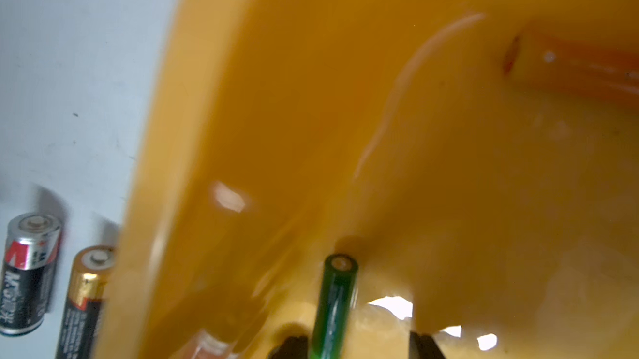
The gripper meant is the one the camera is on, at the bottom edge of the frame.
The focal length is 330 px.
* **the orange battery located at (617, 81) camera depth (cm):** 7.2
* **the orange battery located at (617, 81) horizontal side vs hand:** right
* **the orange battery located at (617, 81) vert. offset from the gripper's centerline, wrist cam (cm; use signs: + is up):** 7.2
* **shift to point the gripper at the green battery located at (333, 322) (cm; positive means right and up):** [-0.6, 0.3]
